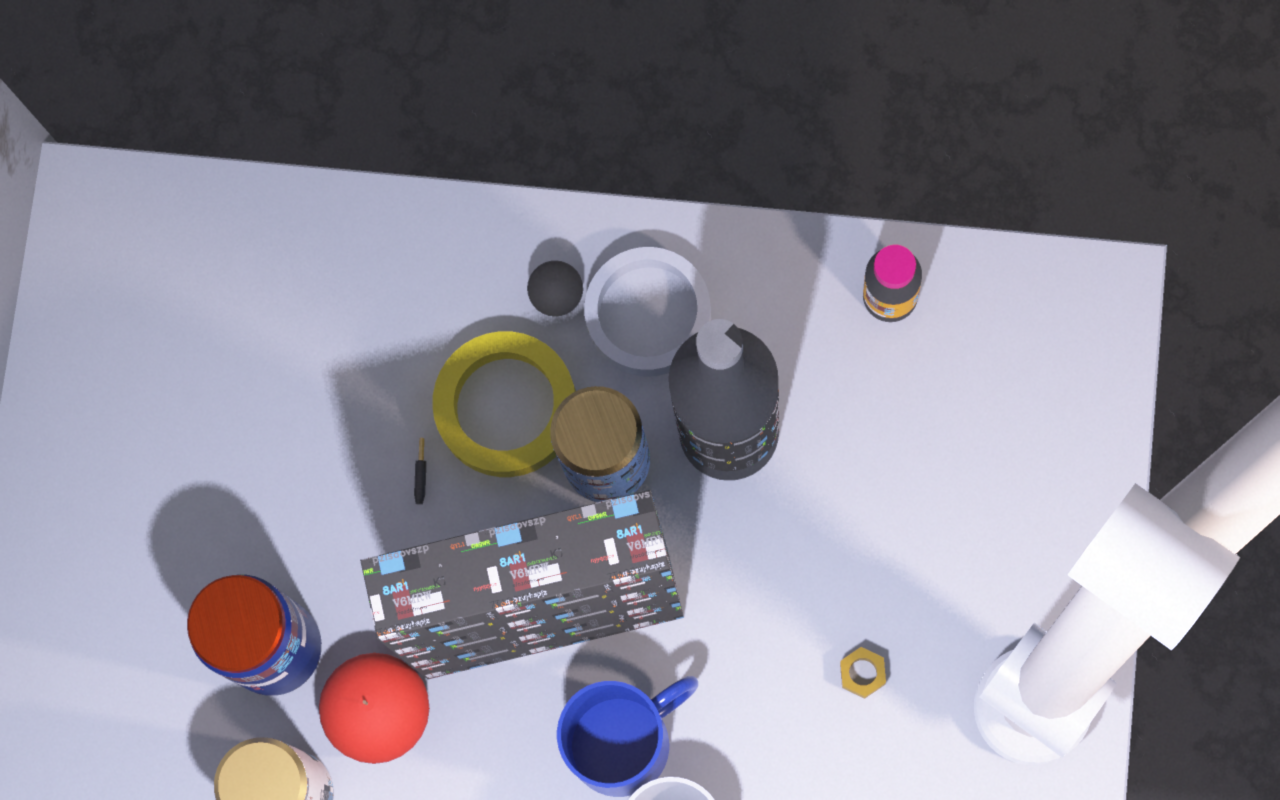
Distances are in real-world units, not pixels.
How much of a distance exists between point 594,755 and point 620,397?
10.77 inches

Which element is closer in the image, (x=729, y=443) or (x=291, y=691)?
(x=729, y=443)

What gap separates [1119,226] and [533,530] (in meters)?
1.18

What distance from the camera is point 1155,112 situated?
9.151ft

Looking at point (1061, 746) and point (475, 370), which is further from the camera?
point (475, 370)

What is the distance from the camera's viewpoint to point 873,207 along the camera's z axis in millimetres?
2784

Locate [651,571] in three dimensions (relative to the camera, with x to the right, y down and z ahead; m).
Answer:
(0.008, 0.112, 1.760)

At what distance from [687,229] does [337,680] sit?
439mm

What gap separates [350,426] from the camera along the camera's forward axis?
80.99 inches

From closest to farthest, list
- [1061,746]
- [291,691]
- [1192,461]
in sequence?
[1061,746] → [291,691] → [1192,461]

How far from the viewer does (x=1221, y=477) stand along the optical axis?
1.49 m

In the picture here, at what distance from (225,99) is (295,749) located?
111.0cm

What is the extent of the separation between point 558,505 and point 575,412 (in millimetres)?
132

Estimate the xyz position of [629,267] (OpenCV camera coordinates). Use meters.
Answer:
(-0.008, -0.101, 2.059)

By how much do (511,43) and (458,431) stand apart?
908 millimetres

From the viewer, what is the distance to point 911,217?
2.78m

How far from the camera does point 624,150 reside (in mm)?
2811

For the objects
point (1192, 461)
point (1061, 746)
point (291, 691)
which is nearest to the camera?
point (1061, 746)

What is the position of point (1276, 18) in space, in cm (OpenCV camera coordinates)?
(66.3, -39.7, 280.3)

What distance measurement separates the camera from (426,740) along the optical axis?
2.00m

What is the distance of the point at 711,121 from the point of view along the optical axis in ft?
9.23

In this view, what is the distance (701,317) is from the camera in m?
2.04
